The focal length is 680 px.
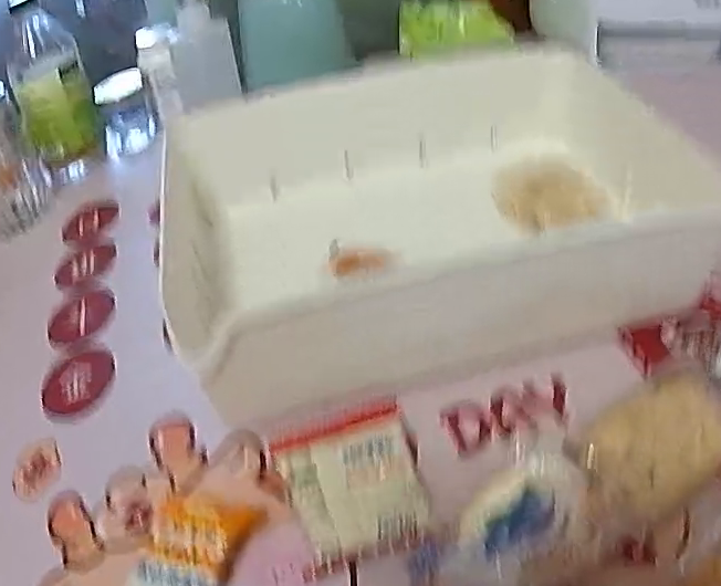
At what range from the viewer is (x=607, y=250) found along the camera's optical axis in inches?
12.98

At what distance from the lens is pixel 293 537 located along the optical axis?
31.0 centimetres

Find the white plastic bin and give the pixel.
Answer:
(451,240)

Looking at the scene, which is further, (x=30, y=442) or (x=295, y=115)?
(x=295, y=115)

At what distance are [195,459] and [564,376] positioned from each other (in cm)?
20.9

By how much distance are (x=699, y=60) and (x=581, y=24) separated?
15.2cm

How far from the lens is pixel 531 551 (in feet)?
0.784

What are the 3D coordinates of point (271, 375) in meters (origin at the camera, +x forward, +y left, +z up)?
(0.334, 0.044, -0.040)

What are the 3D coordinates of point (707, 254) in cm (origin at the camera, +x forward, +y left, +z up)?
(35.1, -19.3, 2.9)

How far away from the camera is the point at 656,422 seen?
29.5 centimetres

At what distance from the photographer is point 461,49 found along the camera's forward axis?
627 millimetres

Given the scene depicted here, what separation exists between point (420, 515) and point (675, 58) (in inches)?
23.27

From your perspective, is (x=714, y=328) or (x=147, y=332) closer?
(x=714, y=328)

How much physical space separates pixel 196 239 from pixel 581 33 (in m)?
0.426

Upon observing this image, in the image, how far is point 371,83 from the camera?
501 millimetres

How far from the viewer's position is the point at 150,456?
0.363 metres

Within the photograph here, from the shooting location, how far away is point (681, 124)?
58.3 cm

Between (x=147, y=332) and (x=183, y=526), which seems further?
(x=147, y=332)
